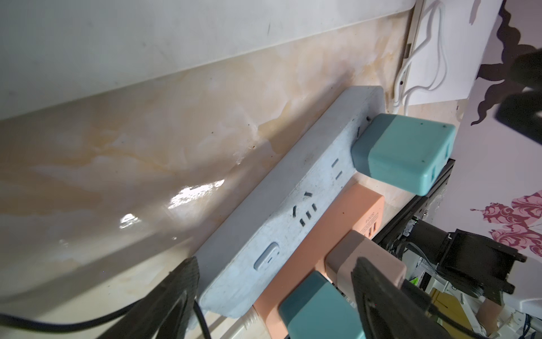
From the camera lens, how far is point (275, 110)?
0.119 metres

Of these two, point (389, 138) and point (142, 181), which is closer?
point (142, 181)

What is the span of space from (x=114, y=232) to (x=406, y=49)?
0.868ft

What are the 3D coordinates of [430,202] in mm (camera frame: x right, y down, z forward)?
(414, 95, 498)

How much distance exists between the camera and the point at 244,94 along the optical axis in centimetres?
10.3

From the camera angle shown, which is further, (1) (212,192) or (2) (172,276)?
(1) (212,192)

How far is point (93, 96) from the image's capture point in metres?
0.068

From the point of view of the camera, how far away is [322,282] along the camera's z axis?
0.139 meters

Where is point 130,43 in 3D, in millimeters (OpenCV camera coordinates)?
(-45, -36, 60)

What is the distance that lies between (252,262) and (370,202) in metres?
0.138

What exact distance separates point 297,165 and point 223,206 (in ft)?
0.170

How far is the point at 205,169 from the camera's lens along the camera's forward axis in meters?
0.102

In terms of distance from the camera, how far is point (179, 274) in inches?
3.17

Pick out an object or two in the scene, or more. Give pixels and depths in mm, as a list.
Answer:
- grey power strip (287, 211): 113 mm

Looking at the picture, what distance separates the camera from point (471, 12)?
0.811 ft

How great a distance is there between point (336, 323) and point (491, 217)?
0.724m

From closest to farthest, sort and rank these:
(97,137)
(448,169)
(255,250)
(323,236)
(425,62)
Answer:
(97,137) → (255,250) → (323,236) → (425,62) → (448,169)

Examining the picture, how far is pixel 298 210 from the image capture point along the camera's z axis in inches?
4.74
